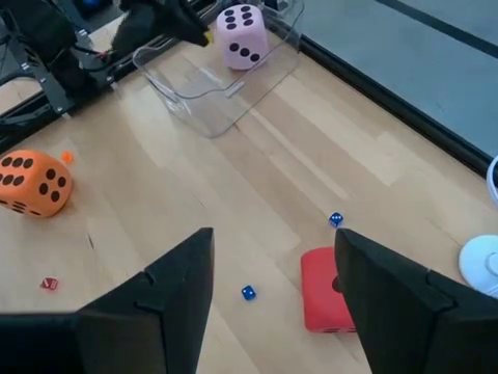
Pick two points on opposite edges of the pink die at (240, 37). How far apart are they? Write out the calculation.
Physical size ≈ 8.3 cm
Edge pixels: (218, 43), (266, 31)
Apparent size = √((266 - 218)² + (43 - 31)²) = 49 px
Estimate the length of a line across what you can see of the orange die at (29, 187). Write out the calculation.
Physical size ≈ 9.6 cm
Edge pixels: (23, 213), (38, 152)
Apparent size = √((38 - 23)² + (213 - 152)²) = 63 px
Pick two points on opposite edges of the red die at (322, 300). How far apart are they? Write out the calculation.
Physical size ≈ 8.2 cm
Edge pixels: (310, 251), (331, 332)
Apparent size = √((331 - 310)² + (332 - 251)²) = 84 px
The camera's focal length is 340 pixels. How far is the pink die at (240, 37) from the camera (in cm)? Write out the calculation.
Distance = focal length · physical size / apparent size = 340 · 8.3 / 49 = 57.6 cm
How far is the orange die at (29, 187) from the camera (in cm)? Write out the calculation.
Distance = focal length · physical size / apparent size = 340 · 9.6 / 63 = 51.8 cm
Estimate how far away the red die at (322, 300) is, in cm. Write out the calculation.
Distance = focal length · physical size / apparent size = 340 · 8.2 / 84 = 33.2 cm
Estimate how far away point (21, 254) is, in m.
0.51
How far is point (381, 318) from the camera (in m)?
0.08
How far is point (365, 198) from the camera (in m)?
0.46
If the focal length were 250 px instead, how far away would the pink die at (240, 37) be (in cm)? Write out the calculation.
Distance = focal length · physical size / apparent size = 250 · 8.3 / 49 = 42.3 cm
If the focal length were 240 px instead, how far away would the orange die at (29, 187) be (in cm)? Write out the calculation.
Distance = focal length · physical size / apparent size = 240 · 9.6 / 63 = 36.6 cm
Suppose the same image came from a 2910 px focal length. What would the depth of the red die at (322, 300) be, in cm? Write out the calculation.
Distance = focal length · physical size / apparent size = 2910 · 8.2 / 84 = 284.1 cm
